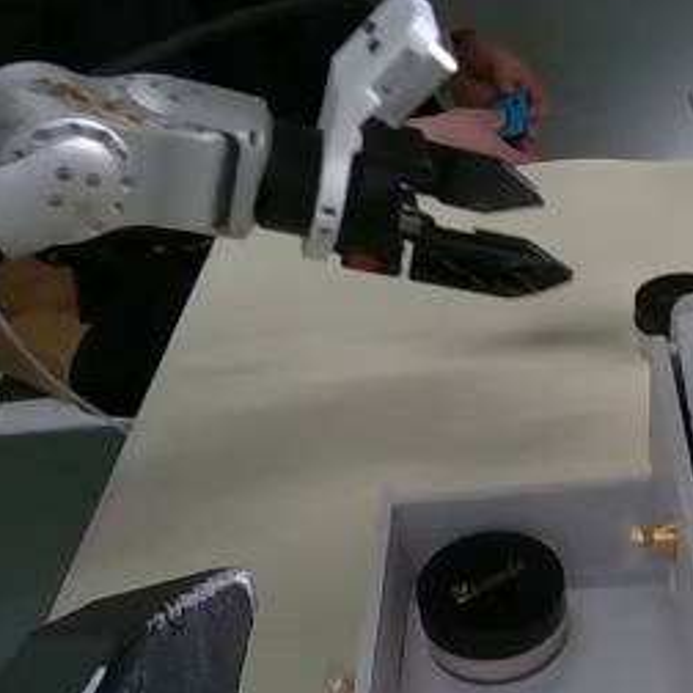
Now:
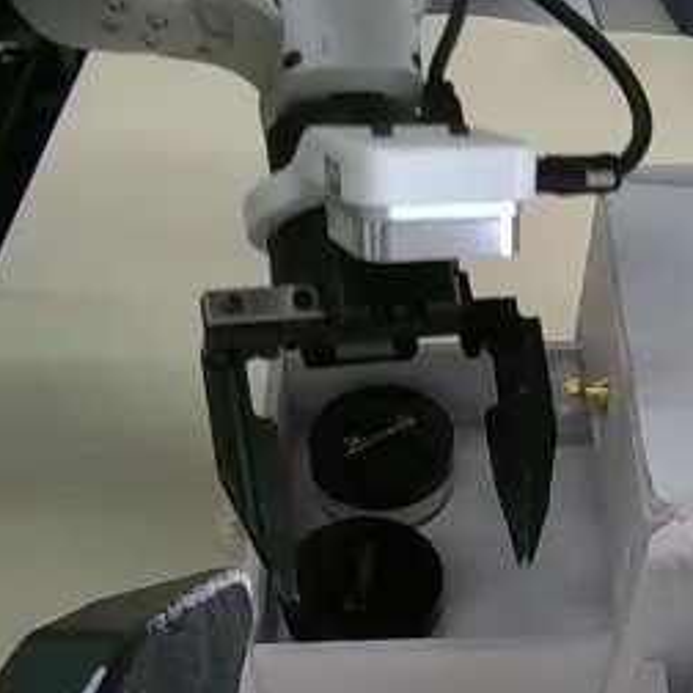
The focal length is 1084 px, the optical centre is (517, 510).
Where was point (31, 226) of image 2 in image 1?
[155, 407]
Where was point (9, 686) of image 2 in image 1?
on the gripper
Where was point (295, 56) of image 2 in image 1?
moved
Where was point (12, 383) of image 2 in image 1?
[132, 559]
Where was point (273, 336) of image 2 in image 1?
moved
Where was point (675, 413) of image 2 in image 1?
out of view
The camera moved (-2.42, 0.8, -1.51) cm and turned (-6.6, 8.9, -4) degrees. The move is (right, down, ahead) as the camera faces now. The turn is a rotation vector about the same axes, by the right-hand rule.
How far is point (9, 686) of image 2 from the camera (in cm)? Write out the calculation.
In image 1: it moves with the camera, so can't triangulate
Estimated depth ~ 6.8 cm
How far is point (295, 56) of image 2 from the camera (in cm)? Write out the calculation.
In image 1: it moved, so can't triangulate
Estimated depth ~ 29.4 cm
